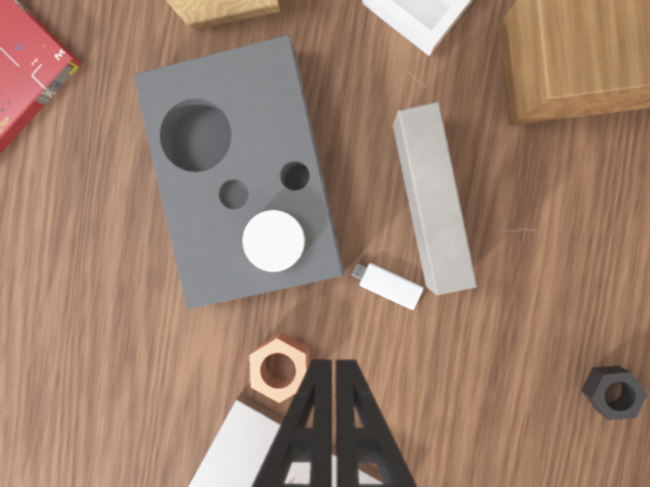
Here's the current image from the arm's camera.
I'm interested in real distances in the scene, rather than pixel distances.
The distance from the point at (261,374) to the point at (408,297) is 9.6 centimetres.
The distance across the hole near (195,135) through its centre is 4.0 centimetres.
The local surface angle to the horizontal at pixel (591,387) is 89 deg.
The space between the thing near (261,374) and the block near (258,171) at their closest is 2.8 centimetres.
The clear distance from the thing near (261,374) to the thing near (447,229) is 7.9 centimetres.
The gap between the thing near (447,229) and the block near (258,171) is 4.5 centimetres.
